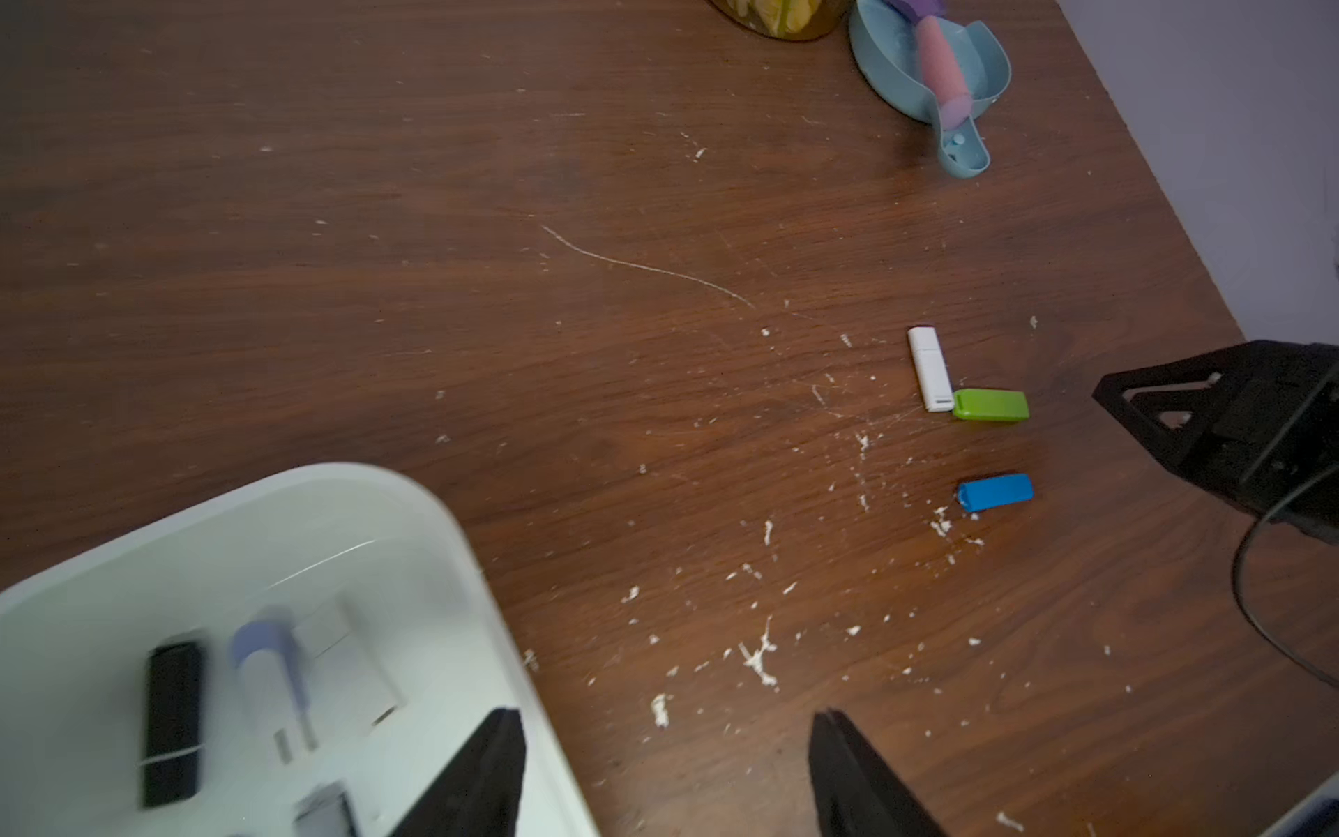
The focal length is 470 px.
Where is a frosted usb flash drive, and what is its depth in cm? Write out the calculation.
Position in the image: (936, 390)
Endpoints: (919, 326), (942, 410)
Apparent size = sqrt((942 - 919)^2 + (410 - 326)^2) = 87 px
Physical size: about 5.8 cm
Depth = focal length * physical size / apparent size = 470 * 5.8 / 87 = 31.3 cm
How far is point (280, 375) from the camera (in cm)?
23.9
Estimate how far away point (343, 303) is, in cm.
25.5
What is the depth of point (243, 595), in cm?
20.8
